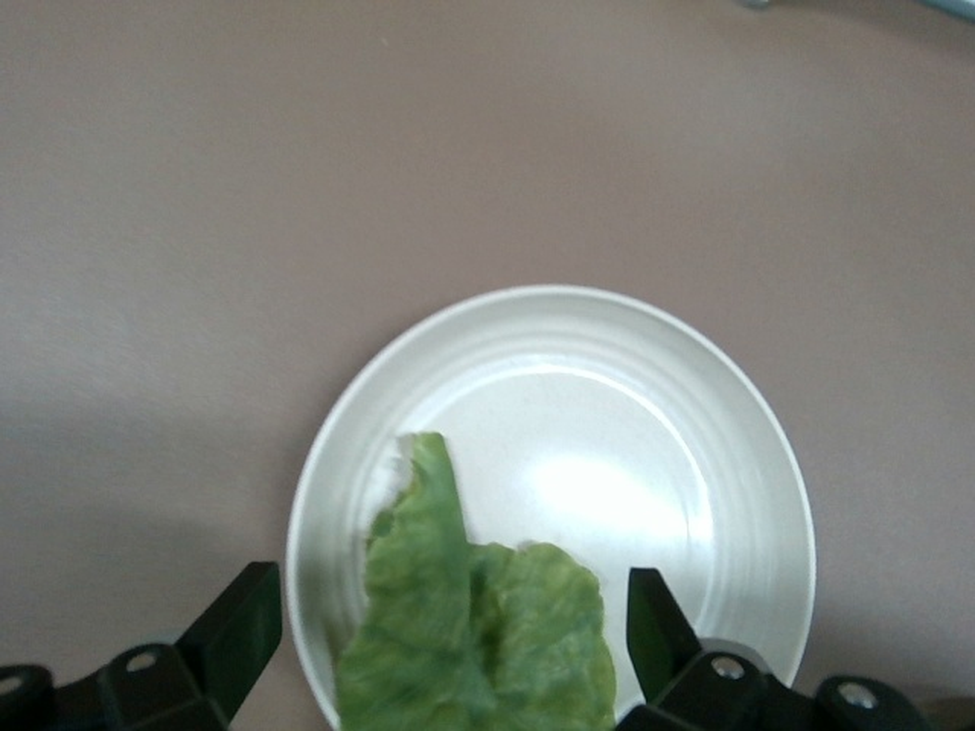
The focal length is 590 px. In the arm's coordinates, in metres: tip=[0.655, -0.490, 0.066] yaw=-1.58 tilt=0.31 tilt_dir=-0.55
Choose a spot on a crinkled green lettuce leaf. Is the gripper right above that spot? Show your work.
Crinkled green lettuce leaf: at (474, 625)
Spot straight below the gripper: (442, 570)
Error right in the image ≈ 0.013 m
Error up in the image ≈ -0.022 m
Image right, in the arm's axes = (cos(yaw), sin(yaw)) = (cos(-1.58), sin(-1.58)) = (-0.009, -1.000)
Image up, in the arm's axes = (-sin(yaw), cos(yaw)) = (1.000, -0.009)
Move = error right × image right + error up × image up = 0.013 × (-0.009, -1.000) + (-0.022) × (1.000, -0.009) = (-0.022, -0.013) m
Goal = tip + move = (0.655, -0.490) + (-0.022, -0.013) = (0.633, -0.503) m
Length of the move = √((-0.022)² + (-0.013)²) = 0.026 m
Lined up (within 0.02 m)? 0.026 ≥ 0.02, so no
